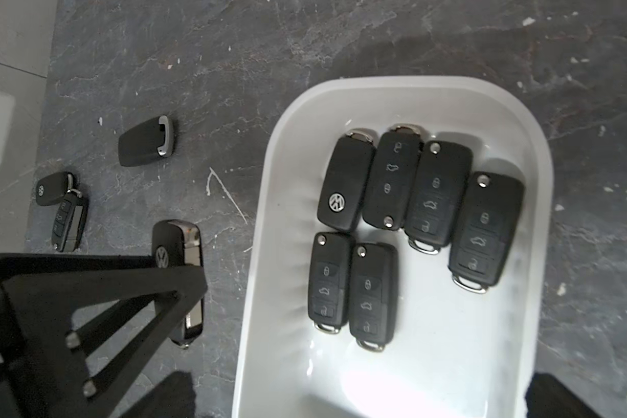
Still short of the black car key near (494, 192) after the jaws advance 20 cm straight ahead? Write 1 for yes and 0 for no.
0
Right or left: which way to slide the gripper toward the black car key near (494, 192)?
Right
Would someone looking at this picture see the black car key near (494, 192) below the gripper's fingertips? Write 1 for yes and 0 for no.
0
